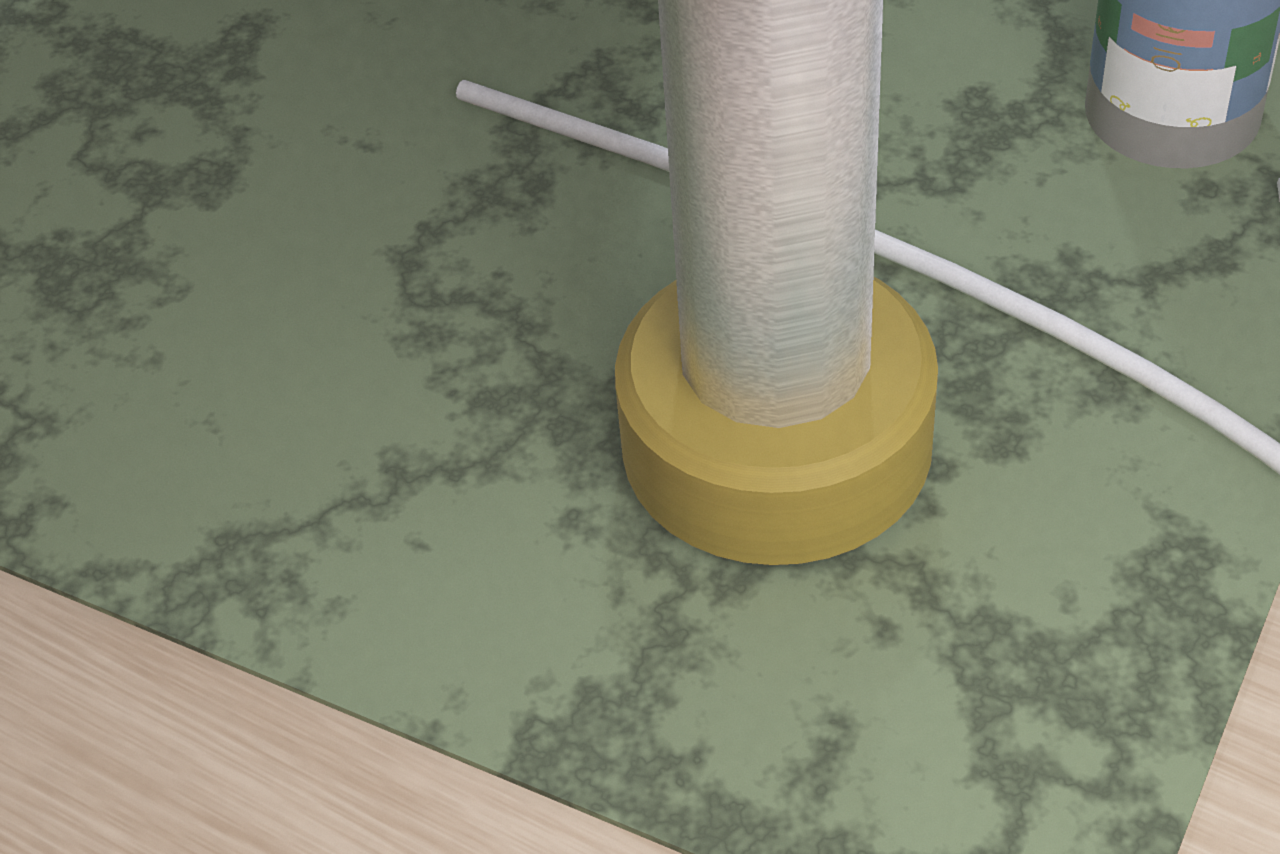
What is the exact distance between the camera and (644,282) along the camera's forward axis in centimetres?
56.3

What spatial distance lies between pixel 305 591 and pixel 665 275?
0.132 metres

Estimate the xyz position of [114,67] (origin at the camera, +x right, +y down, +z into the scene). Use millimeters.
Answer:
(-158, -108, 635)

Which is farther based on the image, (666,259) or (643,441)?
(666,259)

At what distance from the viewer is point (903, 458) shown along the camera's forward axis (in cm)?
48.5

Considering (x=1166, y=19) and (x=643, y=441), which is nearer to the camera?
(x=643, y=441)

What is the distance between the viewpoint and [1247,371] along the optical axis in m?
0.530

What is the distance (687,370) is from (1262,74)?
0.190 metres

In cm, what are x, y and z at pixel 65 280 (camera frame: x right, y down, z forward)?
(-15.7, -4.0, 57.7)

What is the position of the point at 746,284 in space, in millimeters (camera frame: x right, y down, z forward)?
(23, -30, 448)

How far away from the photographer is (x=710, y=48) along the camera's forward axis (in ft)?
1.322

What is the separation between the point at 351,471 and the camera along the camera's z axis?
52.6cm

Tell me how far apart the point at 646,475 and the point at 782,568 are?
0.128 ft

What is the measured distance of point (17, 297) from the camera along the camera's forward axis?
22.57 inches

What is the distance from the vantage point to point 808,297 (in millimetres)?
451

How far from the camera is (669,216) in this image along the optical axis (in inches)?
22.79

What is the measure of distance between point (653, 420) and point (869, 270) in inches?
2.42

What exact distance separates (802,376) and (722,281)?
0.033 m

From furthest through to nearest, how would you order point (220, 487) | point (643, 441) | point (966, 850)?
1. point (220, 487)
2. point (643, 441)
3. point (966, 850)

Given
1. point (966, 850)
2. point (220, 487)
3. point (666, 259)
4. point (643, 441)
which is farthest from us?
point (666, 259)

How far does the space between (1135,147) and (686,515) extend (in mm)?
181

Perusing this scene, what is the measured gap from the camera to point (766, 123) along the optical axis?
41.3 cm
